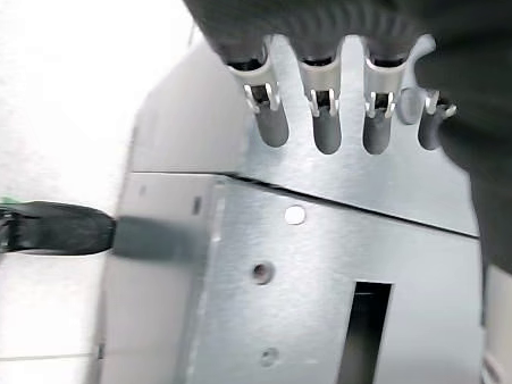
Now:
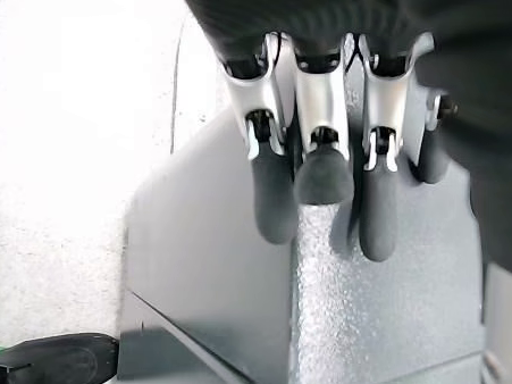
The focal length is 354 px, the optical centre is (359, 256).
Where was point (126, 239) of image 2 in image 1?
[135, 133]
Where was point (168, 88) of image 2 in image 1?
hidden
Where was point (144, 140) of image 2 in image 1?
[163, 49]
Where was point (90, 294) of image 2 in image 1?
[97, 175]
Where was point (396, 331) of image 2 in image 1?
[324, 169]
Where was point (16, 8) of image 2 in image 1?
out of view
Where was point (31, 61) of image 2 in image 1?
out of view
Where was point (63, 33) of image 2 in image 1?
out of view
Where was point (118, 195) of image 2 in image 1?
[133, 94]
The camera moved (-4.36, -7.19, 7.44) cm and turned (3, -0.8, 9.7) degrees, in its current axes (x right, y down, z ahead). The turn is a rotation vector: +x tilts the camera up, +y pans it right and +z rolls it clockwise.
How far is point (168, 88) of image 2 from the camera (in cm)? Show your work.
In image 1: hidden, so can't triangulate
Depth ≈ 48.3 cm
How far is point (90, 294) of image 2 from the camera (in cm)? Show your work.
In image 1: (97, 175)
Lens distortion: small
Without the rotation = (97, 175) rotated by (-3, 0.8, -9.7) degrees = (98, 239)
Shift in y = 239 - 294 = -55 px
Pixels from centre = 239 - 256 = -17 px
Depth = (focal length * move down - pixels from centre * move ahead) / shift = (354 * (-7.19) - (-17) * 7.44) / (-55) = (-2545.26 - (-126.48)) / (-55) = -2418.78 / (-55) = 44.0 cm
